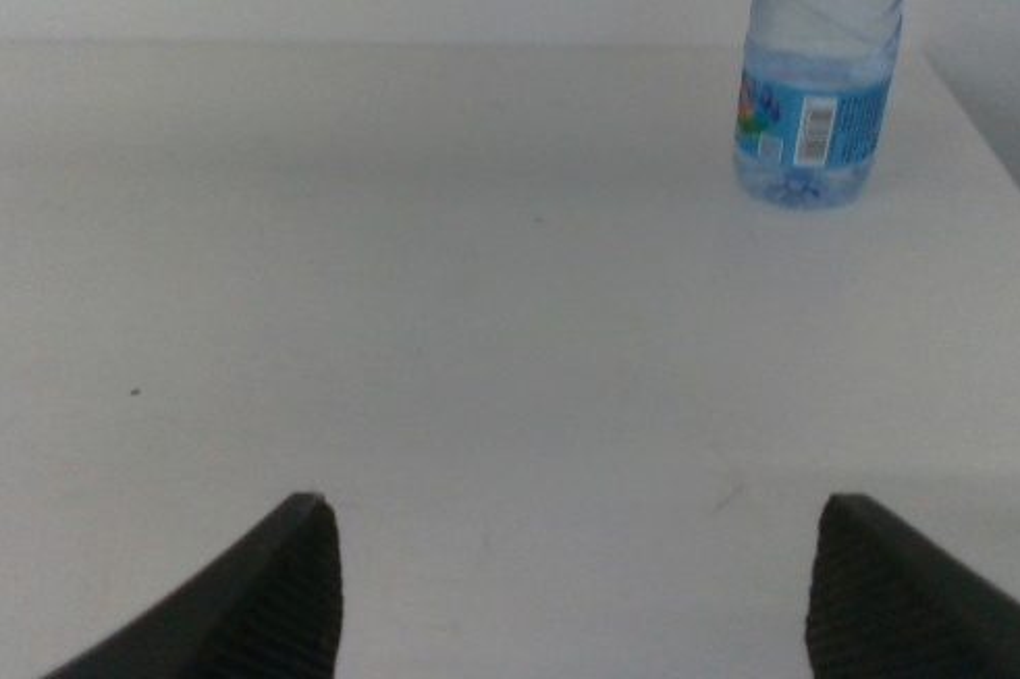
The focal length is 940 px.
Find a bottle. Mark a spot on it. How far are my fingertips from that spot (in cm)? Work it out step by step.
Where the fingertips would meet: at (581, 554), depth ≈ 11.9 cm
Bottle: at (827, 5), depth ≈ 38.9 cm
Forward = object depth - fingertip depth = 38.9 - 11.9 = 27.0 cm
Right of the fingertips ≈ 11.6 cm
Down from the fingertips ≈ -15.5 cm
Distance = √(forward² + right² + down²) = √(27.0² + 11.6² + (-15.5)²) = 33.2 cm
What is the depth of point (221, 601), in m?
0.087
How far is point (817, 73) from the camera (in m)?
0.401
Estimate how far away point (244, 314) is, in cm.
38.6
